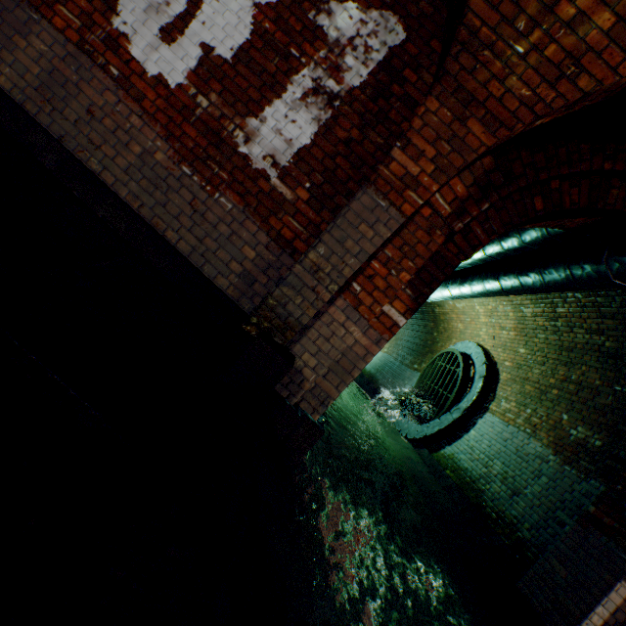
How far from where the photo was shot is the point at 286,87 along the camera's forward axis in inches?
113

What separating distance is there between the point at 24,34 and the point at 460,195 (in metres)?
4.21

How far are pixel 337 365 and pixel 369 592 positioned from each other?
5.86 ft

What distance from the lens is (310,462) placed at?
3.26 metres

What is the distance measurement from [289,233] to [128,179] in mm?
1553

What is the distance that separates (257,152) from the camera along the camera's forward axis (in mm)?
2883

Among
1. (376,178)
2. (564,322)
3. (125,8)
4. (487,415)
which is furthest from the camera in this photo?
(487,415)

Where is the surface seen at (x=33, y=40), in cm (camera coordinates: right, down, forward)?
(-255, -249, 286)

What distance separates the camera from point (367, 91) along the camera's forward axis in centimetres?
289

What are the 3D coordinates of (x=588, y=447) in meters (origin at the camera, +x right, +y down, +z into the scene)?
(4.25, 2.08, 4.83)

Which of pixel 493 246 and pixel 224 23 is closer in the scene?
pixel 224 23

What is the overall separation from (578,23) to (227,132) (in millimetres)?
2775

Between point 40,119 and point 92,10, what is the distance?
1.11 m

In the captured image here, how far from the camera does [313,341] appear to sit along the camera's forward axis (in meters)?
2.80

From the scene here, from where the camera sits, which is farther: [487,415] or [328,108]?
[487,415]

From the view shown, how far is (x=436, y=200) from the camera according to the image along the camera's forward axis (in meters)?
2.76

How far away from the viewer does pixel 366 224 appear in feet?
8.84

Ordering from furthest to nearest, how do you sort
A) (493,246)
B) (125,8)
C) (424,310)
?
(424,310) > (493,246) > (125,8)

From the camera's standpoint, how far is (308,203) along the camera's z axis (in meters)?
2.89

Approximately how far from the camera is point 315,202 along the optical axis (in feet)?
9.49

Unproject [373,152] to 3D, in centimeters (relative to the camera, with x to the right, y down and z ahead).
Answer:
(56, -149, 289)

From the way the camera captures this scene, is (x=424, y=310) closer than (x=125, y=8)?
No

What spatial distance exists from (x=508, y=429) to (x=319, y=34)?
284 inches
